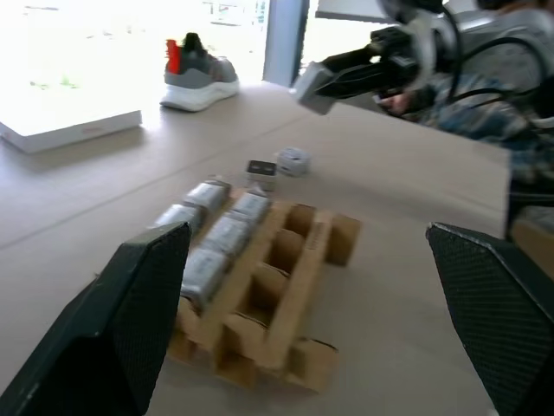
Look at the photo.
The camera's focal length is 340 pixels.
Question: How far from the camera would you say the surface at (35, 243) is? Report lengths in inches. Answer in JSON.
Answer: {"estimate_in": 11.2}

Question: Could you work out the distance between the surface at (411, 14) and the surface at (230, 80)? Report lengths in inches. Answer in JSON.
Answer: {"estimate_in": 17.0}

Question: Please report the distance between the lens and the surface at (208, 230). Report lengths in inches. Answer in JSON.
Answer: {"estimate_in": 11.2}

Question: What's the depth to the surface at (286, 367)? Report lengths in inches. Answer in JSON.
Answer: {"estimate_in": 8.2}

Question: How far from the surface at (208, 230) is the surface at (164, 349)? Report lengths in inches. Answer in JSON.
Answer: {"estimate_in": 8.3}

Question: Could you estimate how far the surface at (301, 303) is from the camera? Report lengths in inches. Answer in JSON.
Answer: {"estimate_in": 8.9}

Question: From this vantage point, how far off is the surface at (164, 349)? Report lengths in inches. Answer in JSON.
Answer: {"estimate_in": 3.1}

